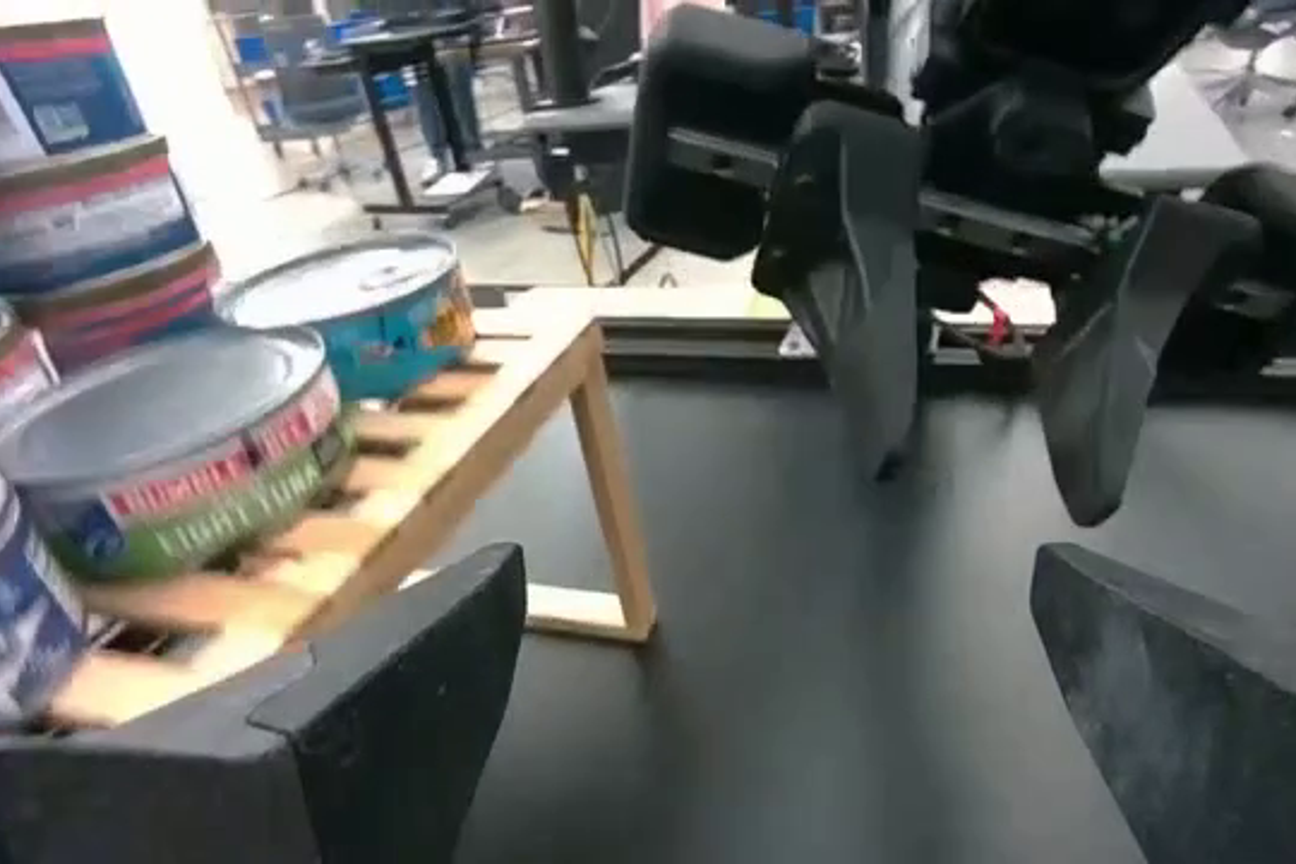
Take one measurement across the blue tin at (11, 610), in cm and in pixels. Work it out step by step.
Actual size ≈ 4.5 cm
Edges: (11, 726), (12, 500)
Size in pixels = √((12 - 11)² + (726 - 500)²) = 226 px
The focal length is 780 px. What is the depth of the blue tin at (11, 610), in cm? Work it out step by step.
Distance from the camera = focal length · actual size / size in pixels = 780 · 4.5 / 226 = 15.5 cm
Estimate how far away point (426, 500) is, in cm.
21.7
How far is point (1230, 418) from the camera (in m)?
0.48
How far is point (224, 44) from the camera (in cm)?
483.2
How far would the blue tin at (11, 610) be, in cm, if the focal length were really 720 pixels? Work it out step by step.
Distance from the camera = focal length · actual size / size in pixels = 720 · 4.5 / 226 = 14.3 cm
